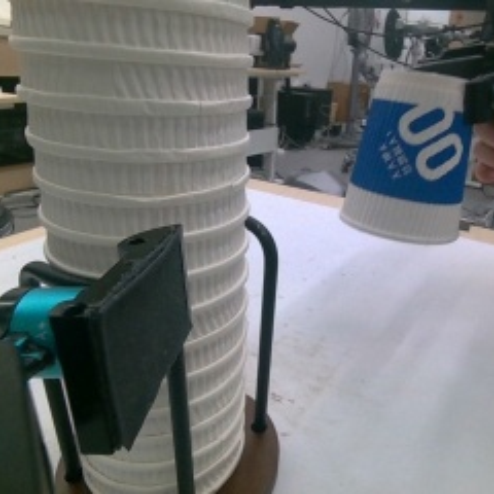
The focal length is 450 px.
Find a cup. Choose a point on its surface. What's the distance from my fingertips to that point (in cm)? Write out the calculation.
Where the fingertips would meet: at (353, 276), depth ≈ 11.4 cm
Cup: at (412, 155), depth ≈ 24.8 cm
Ahead = object depth − fingertip depth = 24.8 − 11.4 = 13.4 cm
Right of the fingertips ≈ 4.4 cm
Down from the fingertips ≈ -5.8 cm
Total distance = √(ahead² + right² + down²) = √(13.4² + 4.4² + (-5.8)²) = 15.2 cm
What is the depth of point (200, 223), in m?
0.15
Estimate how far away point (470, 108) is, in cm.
24.4
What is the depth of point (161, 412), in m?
0.17
